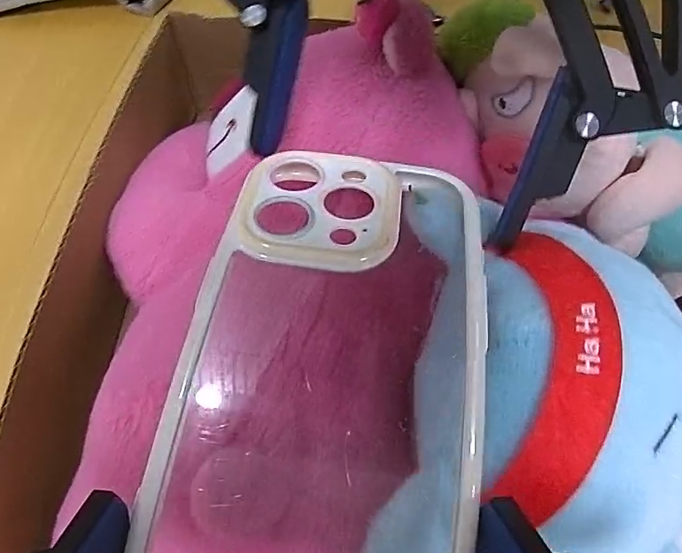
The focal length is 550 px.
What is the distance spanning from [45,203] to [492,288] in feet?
1.100

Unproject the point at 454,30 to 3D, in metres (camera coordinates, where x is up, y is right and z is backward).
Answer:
(0.127, 0.059, -0.256)

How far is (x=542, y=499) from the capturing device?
127 millimetres

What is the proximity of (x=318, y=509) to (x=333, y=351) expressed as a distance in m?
0.040

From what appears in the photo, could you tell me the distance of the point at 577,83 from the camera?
12.3 cm

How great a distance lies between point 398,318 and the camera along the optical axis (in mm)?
143

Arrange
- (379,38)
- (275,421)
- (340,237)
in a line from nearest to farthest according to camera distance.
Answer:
(275,421)
(340,237)
(379,38)

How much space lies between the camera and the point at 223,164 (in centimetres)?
22.1

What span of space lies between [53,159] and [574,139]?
379mm

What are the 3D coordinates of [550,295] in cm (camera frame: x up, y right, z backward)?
(-0.4, 5.9, -14.6)

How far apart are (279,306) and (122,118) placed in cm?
18.7

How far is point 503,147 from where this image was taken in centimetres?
22.7

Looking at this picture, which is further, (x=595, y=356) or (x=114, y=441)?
(x=114, y=441)

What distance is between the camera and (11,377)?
7.86 inches

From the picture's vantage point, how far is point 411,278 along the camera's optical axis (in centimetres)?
14.8

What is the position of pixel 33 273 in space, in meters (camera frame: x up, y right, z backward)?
(0.005, -0.142, -0.226)

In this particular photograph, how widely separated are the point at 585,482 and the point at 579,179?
14.9 cm

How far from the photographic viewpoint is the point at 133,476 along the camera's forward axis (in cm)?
15.9

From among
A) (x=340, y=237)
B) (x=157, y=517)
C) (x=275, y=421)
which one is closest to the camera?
(x=157, y=517)

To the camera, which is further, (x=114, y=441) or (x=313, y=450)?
(x=114, y=441)

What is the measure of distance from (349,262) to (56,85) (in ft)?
1.349

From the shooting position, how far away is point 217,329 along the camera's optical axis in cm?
13.7

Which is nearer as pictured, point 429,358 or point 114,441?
point 429,358
